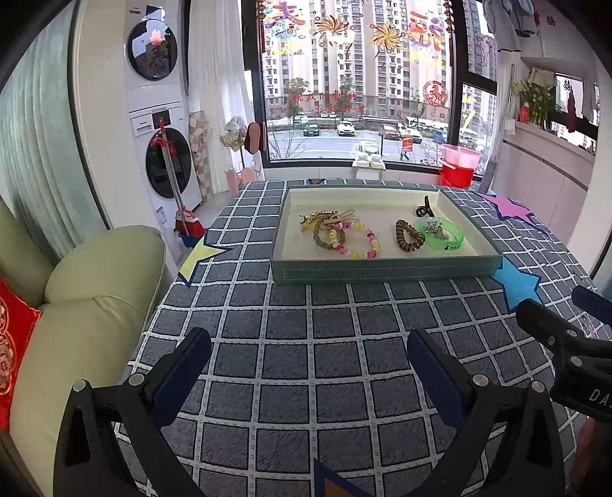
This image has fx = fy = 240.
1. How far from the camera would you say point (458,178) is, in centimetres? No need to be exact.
157
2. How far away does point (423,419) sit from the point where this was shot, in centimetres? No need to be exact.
13
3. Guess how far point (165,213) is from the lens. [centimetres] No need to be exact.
131
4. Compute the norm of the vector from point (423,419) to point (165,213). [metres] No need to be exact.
1.62
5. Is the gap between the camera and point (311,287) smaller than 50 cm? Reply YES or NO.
YES.
